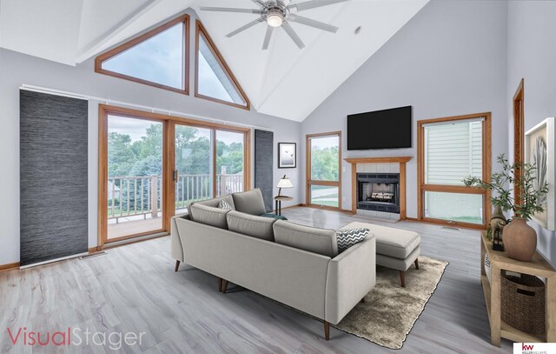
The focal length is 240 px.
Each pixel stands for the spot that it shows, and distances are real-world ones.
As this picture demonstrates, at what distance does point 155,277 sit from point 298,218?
11.3 feet

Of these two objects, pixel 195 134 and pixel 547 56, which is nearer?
pixel 547 56

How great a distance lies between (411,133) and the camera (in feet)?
17.3

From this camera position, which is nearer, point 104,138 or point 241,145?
point 104,138

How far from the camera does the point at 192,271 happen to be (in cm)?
281

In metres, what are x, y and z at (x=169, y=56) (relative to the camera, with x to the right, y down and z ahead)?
(-1.93, -2.15, 4.26)

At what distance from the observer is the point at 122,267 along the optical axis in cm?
291

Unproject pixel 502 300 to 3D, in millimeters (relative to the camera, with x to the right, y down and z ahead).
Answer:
(1682, 924, 1790)

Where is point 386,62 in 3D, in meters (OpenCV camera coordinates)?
(2.53, -2.68, 5.59)

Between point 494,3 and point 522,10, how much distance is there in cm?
197

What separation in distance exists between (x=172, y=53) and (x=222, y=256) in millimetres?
3835

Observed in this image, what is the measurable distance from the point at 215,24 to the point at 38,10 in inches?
109

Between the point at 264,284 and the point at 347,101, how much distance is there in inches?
217

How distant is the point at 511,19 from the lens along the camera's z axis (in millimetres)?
3736

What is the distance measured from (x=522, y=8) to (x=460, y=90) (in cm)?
194

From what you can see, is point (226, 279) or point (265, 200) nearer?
point (226, 279)

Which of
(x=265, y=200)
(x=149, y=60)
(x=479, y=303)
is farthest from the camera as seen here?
(x=265, y=200)

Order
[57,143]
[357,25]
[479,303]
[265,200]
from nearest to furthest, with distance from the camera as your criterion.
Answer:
1. [479,303]
2. [57,143]
3. [357,25]
4. [265,200]

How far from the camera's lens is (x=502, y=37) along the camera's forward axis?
13.8 feet

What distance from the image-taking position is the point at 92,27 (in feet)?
9.89

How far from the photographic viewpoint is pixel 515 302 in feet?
5.51

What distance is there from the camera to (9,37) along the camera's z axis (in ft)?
8.50

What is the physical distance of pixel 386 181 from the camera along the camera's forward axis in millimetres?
5609
